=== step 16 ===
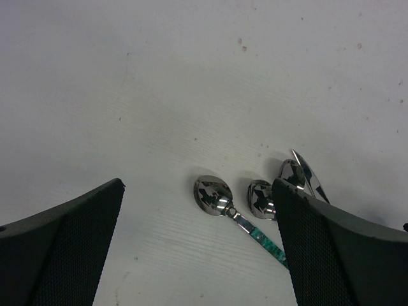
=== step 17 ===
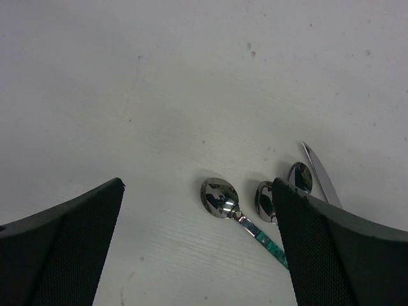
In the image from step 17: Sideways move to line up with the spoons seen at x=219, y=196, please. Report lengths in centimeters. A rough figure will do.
right: 2

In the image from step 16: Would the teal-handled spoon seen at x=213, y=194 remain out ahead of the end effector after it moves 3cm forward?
yes

